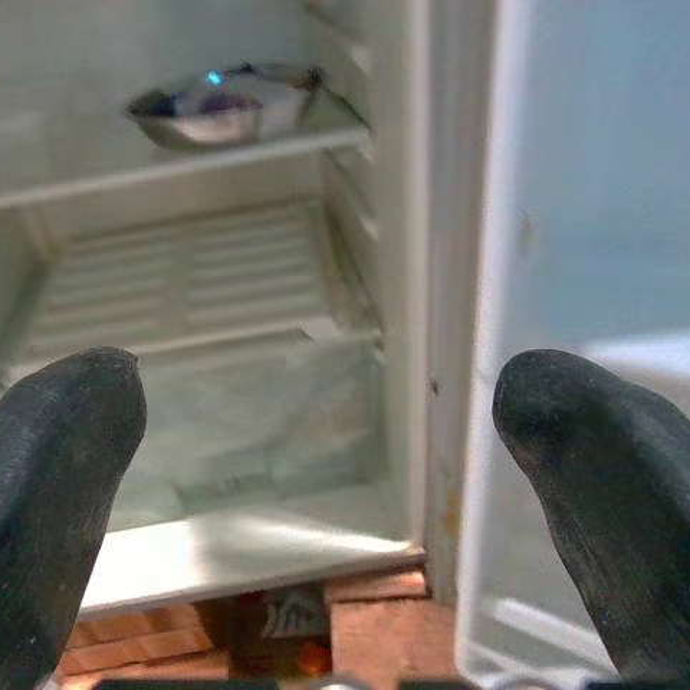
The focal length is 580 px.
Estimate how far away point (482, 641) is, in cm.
42.9
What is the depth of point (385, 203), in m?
0.432
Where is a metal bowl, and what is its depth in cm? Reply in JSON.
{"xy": [207, 108], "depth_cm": 43.1}
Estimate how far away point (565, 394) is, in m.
0.083
